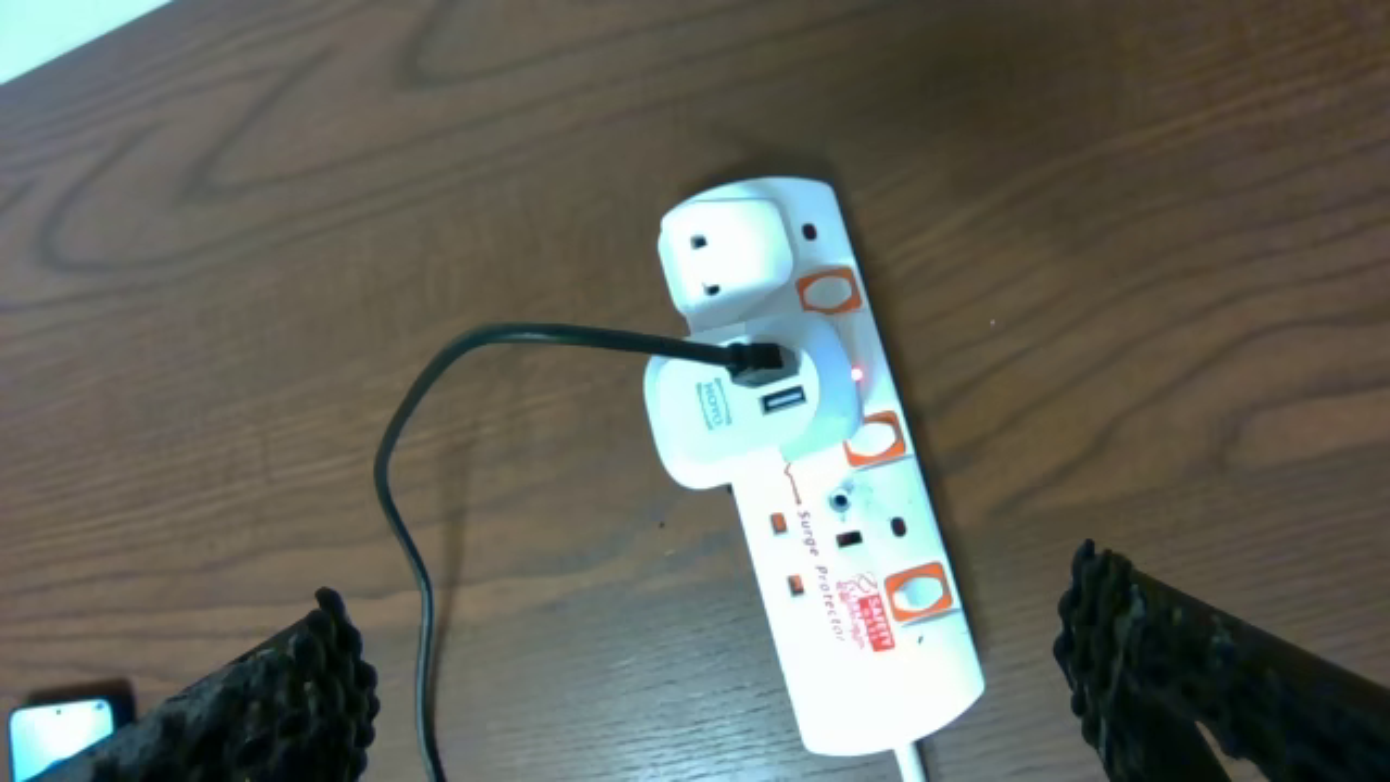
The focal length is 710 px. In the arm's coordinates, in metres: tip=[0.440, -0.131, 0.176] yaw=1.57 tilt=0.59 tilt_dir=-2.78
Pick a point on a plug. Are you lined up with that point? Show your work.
Plug: at (726, 422)
Going straight down, the gripper lands at: (797, 540)
Error right in the picture ≈ -0.019 m
Error up in the picture ≈ 0.040 m
Picture right, in the arm's axes = (cos(yaw), sin(yaw)) = (cos(1.57), sin(1.57)) = (0.001, 1.000)
Picture up, in the arm's axes = (-sin(yaw), cos(yaw)) = (-1.000, 0.001)
Move = error right × picture right + error up × picture up = -0.019 × (0.001, 1.000) + 0.040 × (-1.000, 0.001) = (-0.040, -0.019) m
New position = tip + move = (0.440, -0.131) + (-0.040, -0.019) = (0.400, -0.150) m
Distance to move = √((-0.040)² + (-0.019)²) = 0.044 m
Lined up (within 0.02 m)? 0.044 ≥ 0.02, so no
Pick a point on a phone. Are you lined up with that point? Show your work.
Phone: at (55, 728)
Going straight down, the gripper lands at: (797, 540)
Error right in the picture ≈ -0.375 m
Error up in the picture ≈ -0.108 m
Picture right, in the arm's axes = (cos(yaw), sin(yaw)) = (cos(1.57), sin(1.57)) = (0.001, 1.000)
Picture up, in the arm's axes = (-sin(yaw), cos(yaw)) = (-1.000, 0.001)
Move = error right × picture right + error up × picture up = -0.375 × (0.001, 1.000) + (-0.108) × (-1.000, 0.001) = (0.108, -0.375) m
New position = tip + move = (0.440, -0.131) + (0.108, -0.375) = (0.548, -0.506) m
Distance to move = √(0.108² + (-0.375)²) = 0.390 m
Lined up (within 0.02 m)? 0.390 ≥ 0.02, so no
